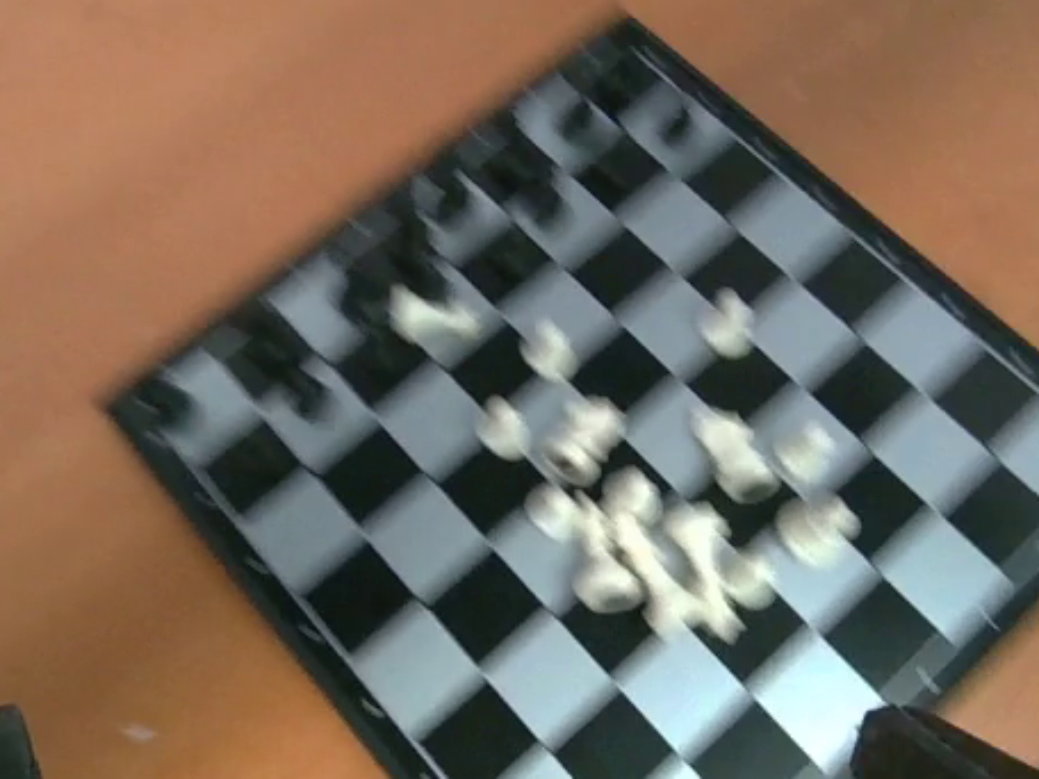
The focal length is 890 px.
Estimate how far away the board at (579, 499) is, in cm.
33.8
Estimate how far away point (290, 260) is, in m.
0.36
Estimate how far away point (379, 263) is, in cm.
35.1
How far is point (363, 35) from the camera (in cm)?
40.5
